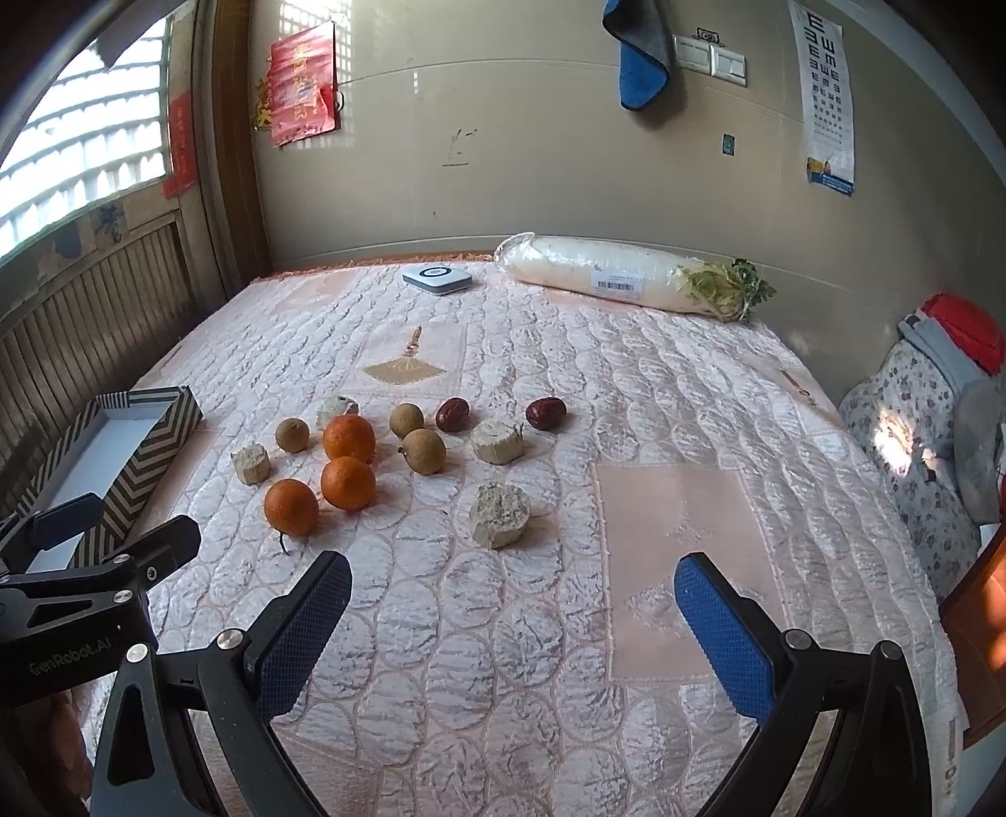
<question>If the picture were reflected across its vertical centre line, is the pale rough chunk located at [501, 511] then to the right or left of the small orange located at [347, 481]?</question>
<answer>left</answer>
<question>If the arm picks up the small orange located at [347, 481] and sets it down on the pale rough chunk, is its sideways motion in the image leftward?</question>
<answer>no</answer>
